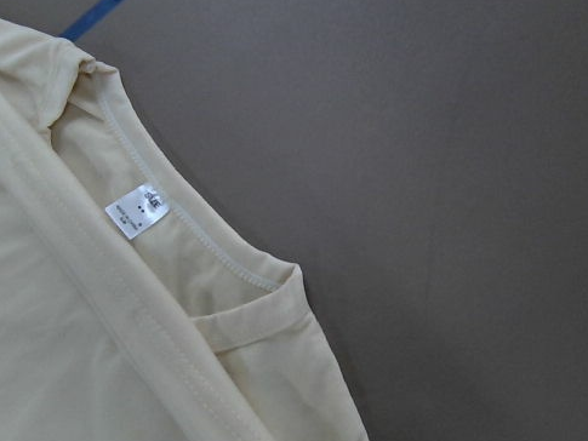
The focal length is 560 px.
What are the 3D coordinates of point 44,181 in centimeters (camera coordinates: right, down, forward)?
(-12.6, -2.0, 28.7)

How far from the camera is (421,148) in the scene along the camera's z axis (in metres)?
0.261

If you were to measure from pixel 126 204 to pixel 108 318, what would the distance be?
0.057 meters

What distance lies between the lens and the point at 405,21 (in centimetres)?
27.6

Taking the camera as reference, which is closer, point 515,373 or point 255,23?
point 515,373

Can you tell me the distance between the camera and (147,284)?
26.3 centimetres

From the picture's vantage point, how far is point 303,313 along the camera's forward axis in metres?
0.257

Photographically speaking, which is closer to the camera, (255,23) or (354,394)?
(354,394)

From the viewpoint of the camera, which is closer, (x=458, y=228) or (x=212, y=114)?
(x=458, y=228)

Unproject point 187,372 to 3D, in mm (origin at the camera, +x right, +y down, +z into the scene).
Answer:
(-47, 68, 248)

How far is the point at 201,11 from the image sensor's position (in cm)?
29.8

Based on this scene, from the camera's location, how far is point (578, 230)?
23.9 centimetres

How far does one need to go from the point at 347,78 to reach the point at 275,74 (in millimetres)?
36

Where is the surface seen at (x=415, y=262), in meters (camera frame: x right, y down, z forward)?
(0.055, 0.019, 0.252)

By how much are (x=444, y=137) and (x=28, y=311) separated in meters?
0.225

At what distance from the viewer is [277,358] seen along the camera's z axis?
0.838ft

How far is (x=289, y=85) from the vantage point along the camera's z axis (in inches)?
11.08

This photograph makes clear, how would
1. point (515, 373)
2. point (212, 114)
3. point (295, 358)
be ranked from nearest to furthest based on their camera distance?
point (515, 373) → point (295, 358) → point (212, 114)

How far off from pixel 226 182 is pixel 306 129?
4.7 centimetres

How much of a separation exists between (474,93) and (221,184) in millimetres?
129

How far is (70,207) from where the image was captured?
0.920 ft

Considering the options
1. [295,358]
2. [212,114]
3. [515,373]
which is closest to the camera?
[515,373]
